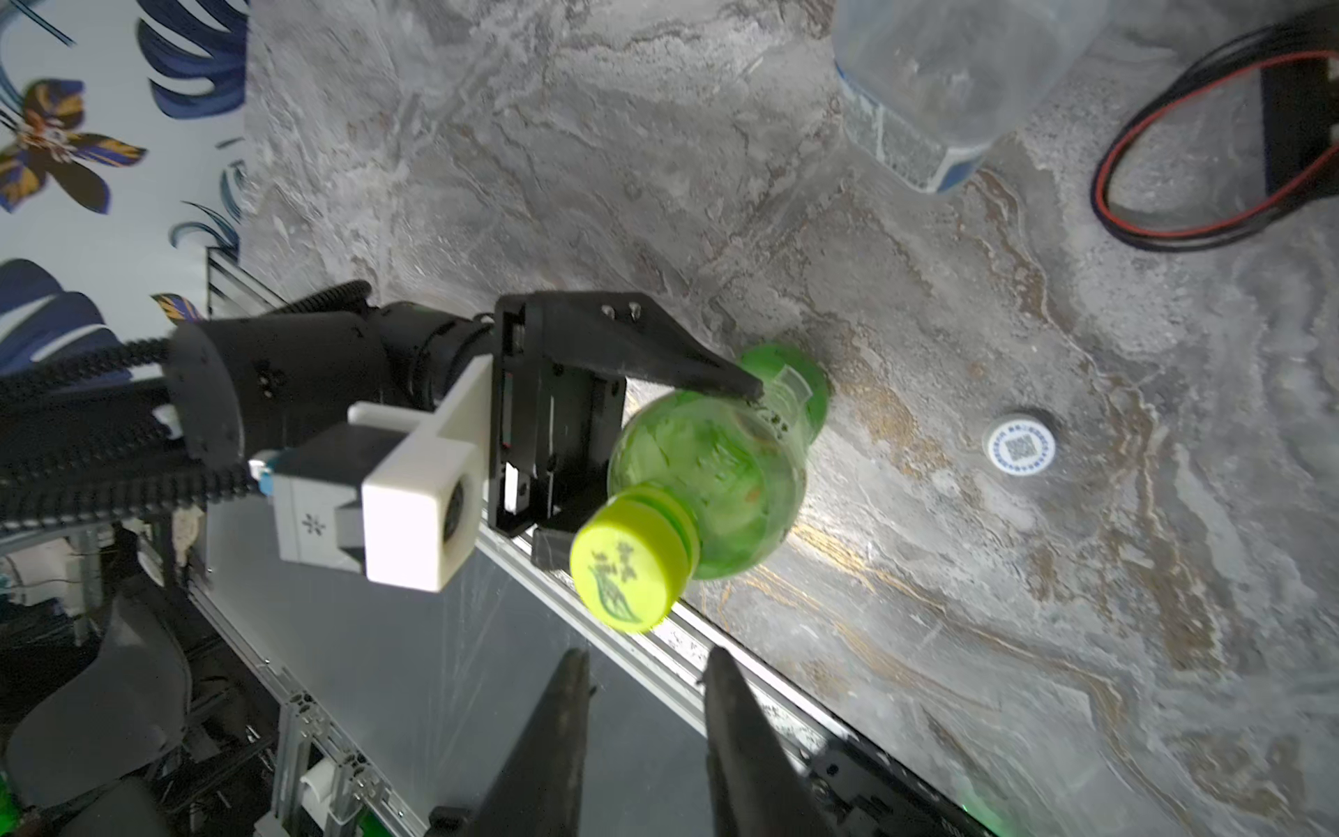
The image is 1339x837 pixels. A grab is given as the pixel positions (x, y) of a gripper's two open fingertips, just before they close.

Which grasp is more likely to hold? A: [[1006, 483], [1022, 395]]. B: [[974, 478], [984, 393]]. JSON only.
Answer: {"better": "A", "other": "slips"}

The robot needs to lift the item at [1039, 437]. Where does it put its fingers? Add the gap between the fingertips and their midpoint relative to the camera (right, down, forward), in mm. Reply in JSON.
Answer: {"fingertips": [[972, 473], [1059, 407]], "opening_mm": 52, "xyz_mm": [203, 16, 260]}

